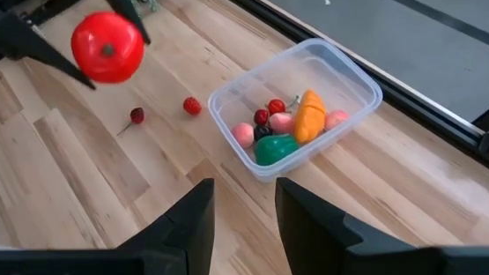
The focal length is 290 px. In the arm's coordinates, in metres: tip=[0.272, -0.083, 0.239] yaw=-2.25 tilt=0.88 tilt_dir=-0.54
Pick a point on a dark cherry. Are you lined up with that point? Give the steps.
Dark cherry: at (262, 131)
Where the gripper would land if it went straight down: (266, 263)
Offset right in the picture ≈ 0.007 m
Offset up in the picture ≈ 0.159 m
Picture right, in the arm's axes = (cos(yaw), sin(yaw)) = (cos(-2.25), sin(-2.25)) = (-0.628, -0.778)
Picture up, in the arm's axes = (-sin(yaw), cos(yaw)) = (0.778, -0.628)
Move = offset right · picture right + offset up · picture up = 0.007 · (-0.628, -0.778) + 0.159 · (0.778, -0.628) = (0.119, -0.105) m
Target = tip + move = (0.272, -0.083) + (0.119, -0.105) = (0.391, -0.188) m
Length of the move = √(0.119² + (-0.105)²) = 0.159 m
Lined up (within 0.02 m)? 0.159 ≥ 0.02, so no
